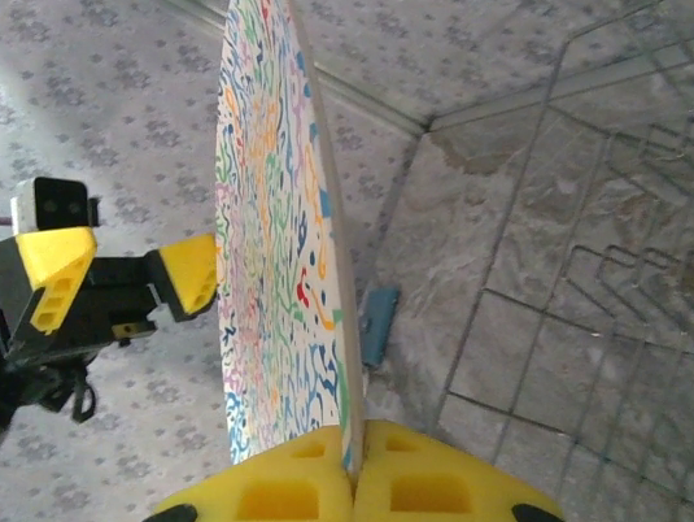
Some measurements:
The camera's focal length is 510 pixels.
[request] Checking: how far is point (x=132, y=361) from my camera right now?
[reply] Approx. 72.3 cm
[request] From the camera, how far is point (x=454, y=413)?
[reply] Approx. 51.0 cm
[request] Does point (x=129, y=26) appear deeper in the image than point (x=597, y=195)? Yes or no?
[reply] Yes
[request] Say the depth of point (x=563, y=38).
[reply] Approx. 49.7 cm
[request] What's the distance to point (x=206, y=114) from the camera position?
[reply] Approx. 73.0 cm
[request] Less than 50 cm from the camera: is that where point (x=61, y=74) is? Yes or no?
[reply] No
[request] Distance of point (x=206, y=114) relative to point (x=129, y=26)?
[reply] Approx. 15.0 cm
